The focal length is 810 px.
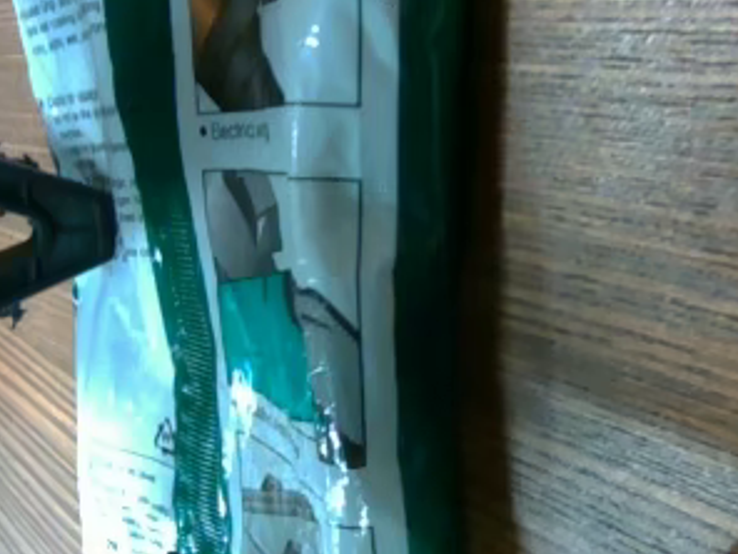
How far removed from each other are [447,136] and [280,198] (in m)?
0.03

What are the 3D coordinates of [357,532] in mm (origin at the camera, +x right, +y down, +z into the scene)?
(-1, 37, 116)

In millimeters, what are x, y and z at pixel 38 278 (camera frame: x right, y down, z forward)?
(-67, 0, 172)

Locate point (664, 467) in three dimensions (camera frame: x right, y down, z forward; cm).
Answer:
(3.6, 2.3, 9.4)

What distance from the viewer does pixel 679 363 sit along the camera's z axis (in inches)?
3.54

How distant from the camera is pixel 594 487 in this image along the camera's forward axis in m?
0.10

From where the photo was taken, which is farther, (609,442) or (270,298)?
(270,298)

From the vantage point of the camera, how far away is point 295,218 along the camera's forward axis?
11.4 centimetres

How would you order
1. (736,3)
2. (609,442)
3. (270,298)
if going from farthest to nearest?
(270,298) → (609,442) → (736,3)

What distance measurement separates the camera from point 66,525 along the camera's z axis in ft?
0.90

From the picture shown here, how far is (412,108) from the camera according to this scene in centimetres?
10.1

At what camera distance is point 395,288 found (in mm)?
107

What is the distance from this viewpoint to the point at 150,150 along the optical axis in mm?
151

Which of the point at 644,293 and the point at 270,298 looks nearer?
the point at 644,293

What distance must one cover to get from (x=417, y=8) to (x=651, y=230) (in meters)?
0.04

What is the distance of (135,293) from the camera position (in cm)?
17.0

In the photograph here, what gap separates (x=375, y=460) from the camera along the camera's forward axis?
0.369 ft

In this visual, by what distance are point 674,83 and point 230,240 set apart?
0.07 meters

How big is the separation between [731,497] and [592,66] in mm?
52

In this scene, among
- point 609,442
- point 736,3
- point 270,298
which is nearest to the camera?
point 736,3

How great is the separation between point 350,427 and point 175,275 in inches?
2.20

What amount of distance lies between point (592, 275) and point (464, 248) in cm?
2.1
